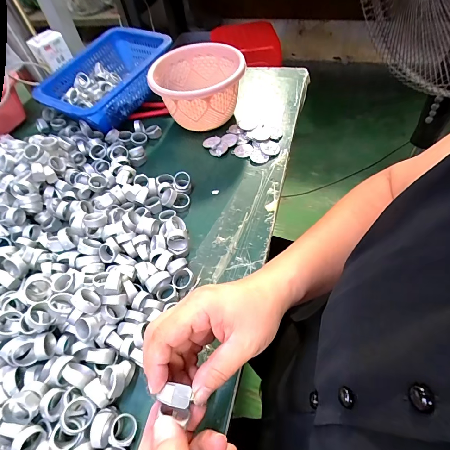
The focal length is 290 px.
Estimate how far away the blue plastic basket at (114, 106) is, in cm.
52.5
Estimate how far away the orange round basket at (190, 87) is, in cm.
48.1
